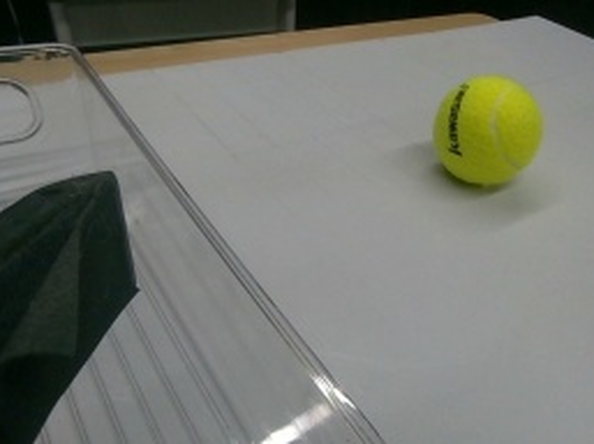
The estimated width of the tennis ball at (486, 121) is sixty-four millimetres.
